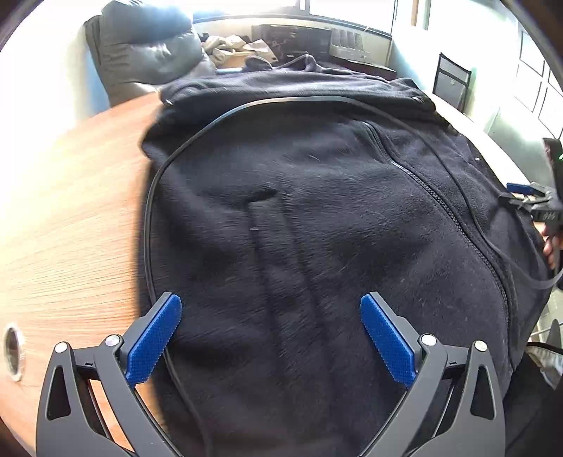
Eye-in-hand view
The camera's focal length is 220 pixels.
Range to pixel [140, 196]?
A. 10.1cm
B. 19.1cm
C. 68.0cm
D. 36.1cm
-> B. 19.1cm
Need depth of pixel [408, 225] from the camera.
A. 15.0cm
B. 3.1cm
C. 6.9cm
-> A. 15.0cm
Compute the depth of pixel [177, 243] in camera coordinates.
A. 7.0cm
B. 14.4cm
C. 3.4cm
-> B. 14.4cm
Tell me how far into the scene pixel [325, 388] sits, measured from the camera.
A. 4.8cm
B. 19.1cm
C. 9.6cm
D. 2.4cm
-> C. 9.6cm
Depth to pixel [152, 242], please.
A. 3.5cm
B. 14.9cm
C. 7.2cm
-> B. 14.9cm
Let me know the depth of pixel [259, 322].
A. 8.3cm
B. 11.9cm
C. 5.7cm
D. 4.0cm
-> B. 11.9cm
